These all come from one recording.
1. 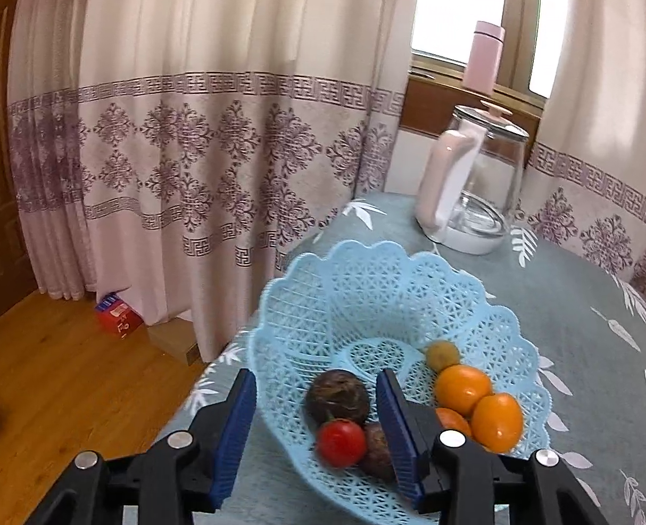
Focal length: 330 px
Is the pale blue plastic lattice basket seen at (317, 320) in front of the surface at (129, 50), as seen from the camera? yes
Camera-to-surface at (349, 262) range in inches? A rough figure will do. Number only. 10
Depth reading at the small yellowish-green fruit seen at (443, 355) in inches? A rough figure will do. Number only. 9
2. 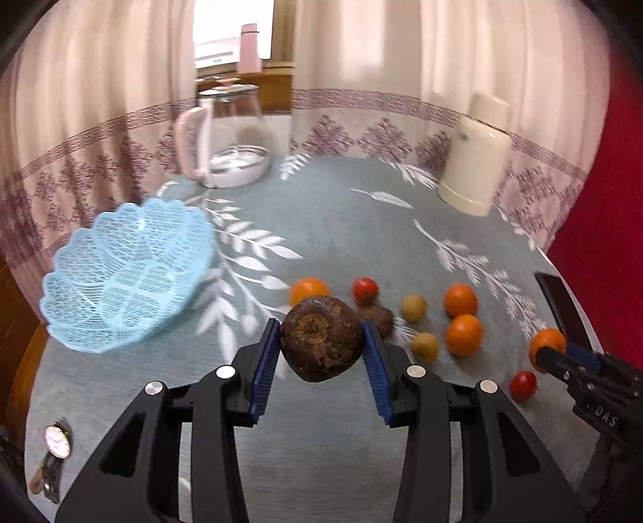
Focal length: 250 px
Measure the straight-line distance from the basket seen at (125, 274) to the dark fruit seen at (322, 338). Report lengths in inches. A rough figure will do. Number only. 11
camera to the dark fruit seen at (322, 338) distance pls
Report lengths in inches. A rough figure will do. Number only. 4
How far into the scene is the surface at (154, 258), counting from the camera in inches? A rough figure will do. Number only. 10
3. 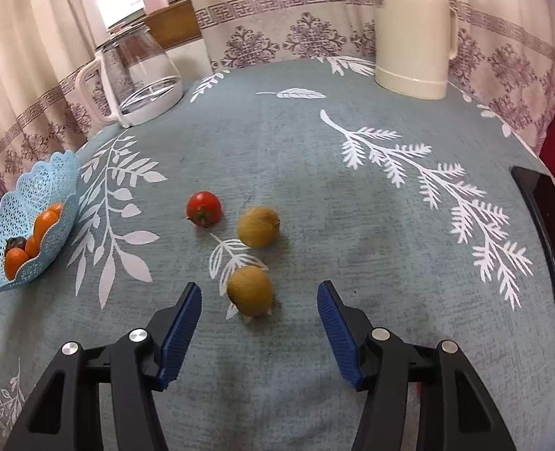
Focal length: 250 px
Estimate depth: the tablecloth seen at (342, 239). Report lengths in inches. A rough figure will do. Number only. 6
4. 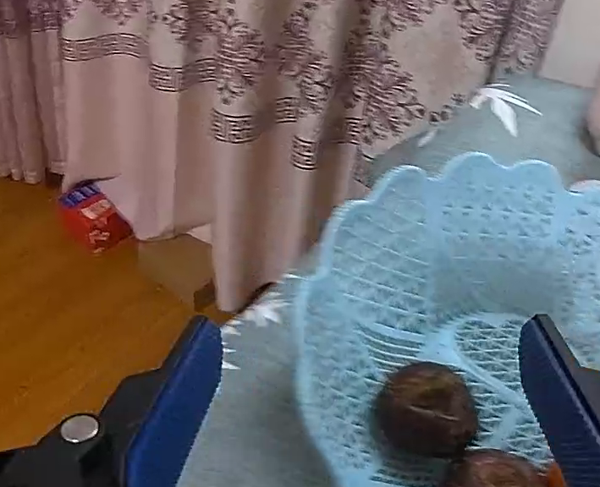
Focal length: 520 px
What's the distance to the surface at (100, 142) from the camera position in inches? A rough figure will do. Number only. 46
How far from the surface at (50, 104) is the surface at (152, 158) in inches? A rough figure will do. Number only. 16
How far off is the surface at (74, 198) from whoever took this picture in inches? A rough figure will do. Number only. 50
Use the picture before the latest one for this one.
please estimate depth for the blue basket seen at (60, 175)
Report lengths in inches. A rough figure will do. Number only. 10
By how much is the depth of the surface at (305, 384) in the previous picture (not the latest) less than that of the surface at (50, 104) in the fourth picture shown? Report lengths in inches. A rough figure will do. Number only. 45
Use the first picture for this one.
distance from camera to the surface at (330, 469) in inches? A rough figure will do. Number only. 6
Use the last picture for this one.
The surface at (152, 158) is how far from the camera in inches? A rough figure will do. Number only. 43
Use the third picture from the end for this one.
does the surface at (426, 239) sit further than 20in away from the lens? no
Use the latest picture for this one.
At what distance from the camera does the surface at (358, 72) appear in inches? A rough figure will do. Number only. 28
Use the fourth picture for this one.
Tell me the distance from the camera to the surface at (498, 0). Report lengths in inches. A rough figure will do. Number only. 21
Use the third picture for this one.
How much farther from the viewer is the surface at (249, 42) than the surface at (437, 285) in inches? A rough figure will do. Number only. 13
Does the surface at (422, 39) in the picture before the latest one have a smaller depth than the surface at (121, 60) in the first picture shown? yes
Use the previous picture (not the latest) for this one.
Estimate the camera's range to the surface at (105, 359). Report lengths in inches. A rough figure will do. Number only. 2
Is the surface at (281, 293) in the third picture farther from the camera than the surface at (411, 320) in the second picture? no
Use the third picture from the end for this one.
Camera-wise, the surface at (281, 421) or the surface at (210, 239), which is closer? surface at (281, 421)
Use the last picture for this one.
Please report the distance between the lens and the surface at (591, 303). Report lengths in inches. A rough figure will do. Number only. 9
